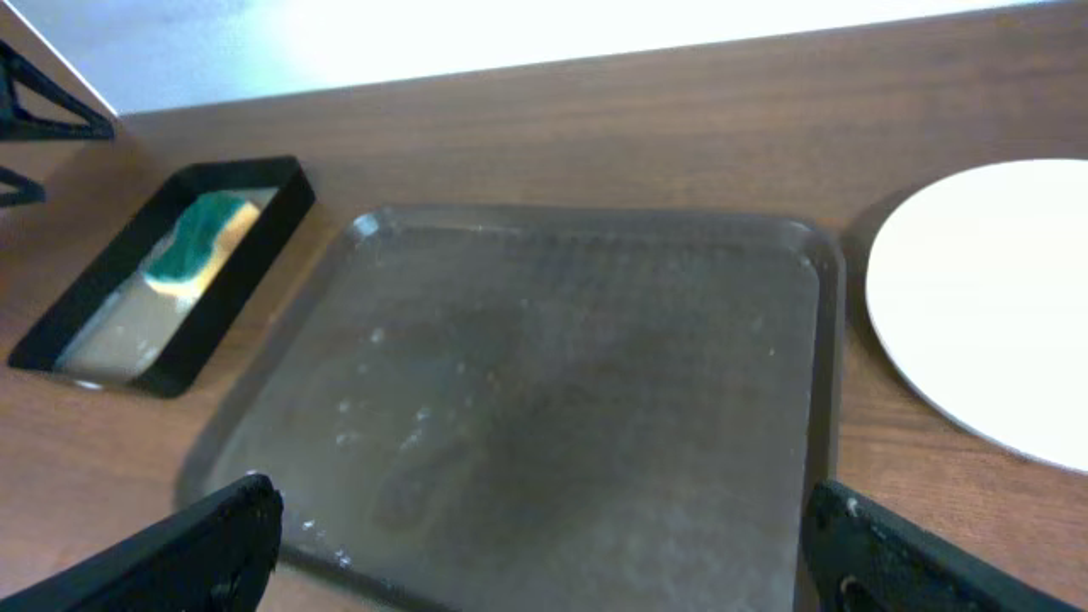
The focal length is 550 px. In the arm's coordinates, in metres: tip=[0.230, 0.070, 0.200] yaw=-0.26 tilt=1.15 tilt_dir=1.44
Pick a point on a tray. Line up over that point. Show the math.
Tray: at (561, 391)
Where the gripper would land: below the image
Gap right in the image ~ -0.044 m
Gap up in the image ~ 0.151 m
Image right, in the arm's axes = (cos(yaw), sin(yaw)) = (cos(-0.26), sin(-0.26)) = (0.966, -0.257)
Image up, in the arm's axes = (-sin(yaw), cos(yaw)) = (0.257, 0.966)
Move = gap right * image right + gap up * image up = -0.044 * (0.966, -0.257) + 0.151 * (0.257, 0.966) = (-0.004, 0.157) m
Goal = tip + move = (0.230, 0.070) + (-0.004, 0.157) = (0.226, 0.227) m
Distance to move = sqrt((-0.004)**2 + 0.157**2) = 0.157 m
Lined up already (within 0.02 m)? 0.157 >= 0.02, so no
